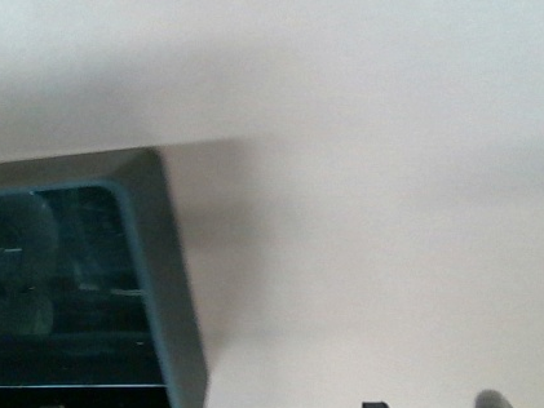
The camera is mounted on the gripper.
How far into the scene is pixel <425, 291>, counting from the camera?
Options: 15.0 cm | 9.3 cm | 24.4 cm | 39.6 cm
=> 39.6 cm
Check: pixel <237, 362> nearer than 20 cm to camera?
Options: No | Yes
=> No
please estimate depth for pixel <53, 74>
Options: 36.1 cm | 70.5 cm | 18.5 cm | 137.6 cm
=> 36.1 cm
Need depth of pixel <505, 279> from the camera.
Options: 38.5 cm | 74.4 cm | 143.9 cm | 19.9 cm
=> 38.5 cm
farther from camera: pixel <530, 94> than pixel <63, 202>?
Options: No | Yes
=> No
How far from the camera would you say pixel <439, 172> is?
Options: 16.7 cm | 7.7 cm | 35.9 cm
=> 35.9 cm
